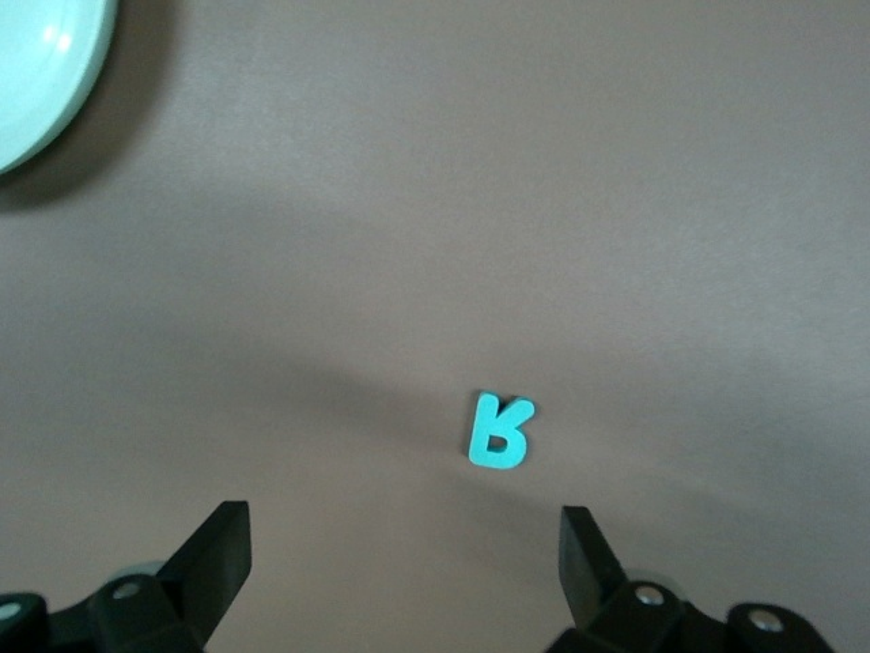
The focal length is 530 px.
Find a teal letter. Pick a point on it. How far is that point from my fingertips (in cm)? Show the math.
Where the fingertips would meet: pixel (406, 531), depth ≈ 16.4 cm
Teal letter: pixel (503, 425), depth ≈ 23.9 cm
Ahead = object depth − fingertip depth = 23.9 − 16.4 = 7.5 cm
Right of the fingertips ≈ 4.0 cm
Down from the fingertips ≈ -2.0 cm
Distance = √(ahead² + right² + down²) = √(7.5² + 4.0² + (-2.0)²) = 8.7 cm
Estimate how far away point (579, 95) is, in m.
0.223
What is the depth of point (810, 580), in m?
0.246
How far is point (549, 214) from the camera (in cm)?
23.1
